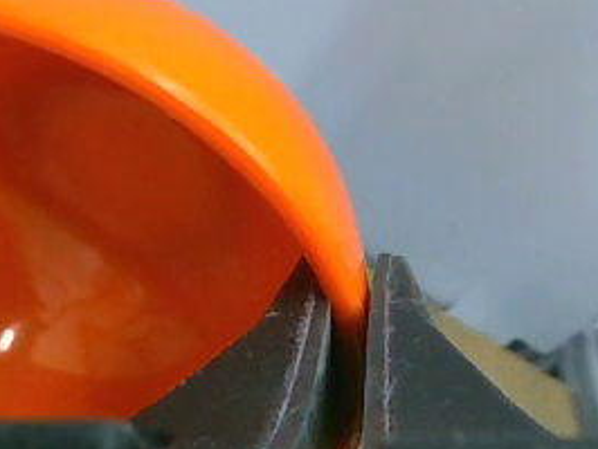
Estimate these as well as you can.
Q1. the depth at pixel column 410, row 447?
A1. approx. 0.034 metres

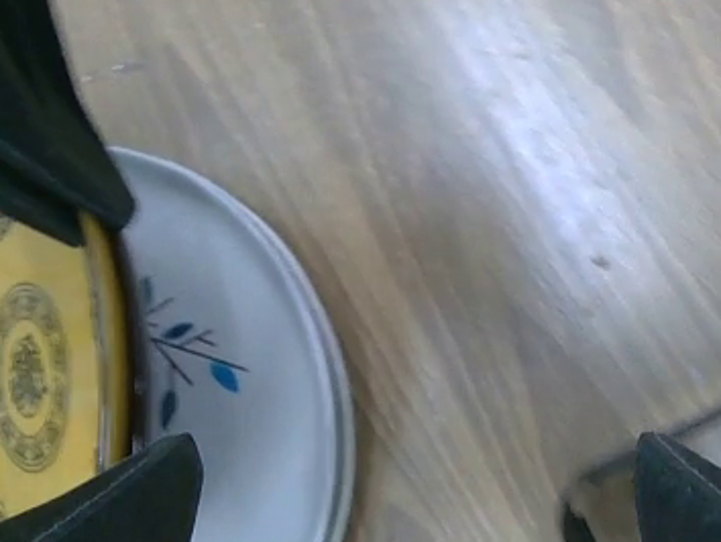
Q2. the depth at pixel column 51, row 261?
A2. approx. 0.231 metres

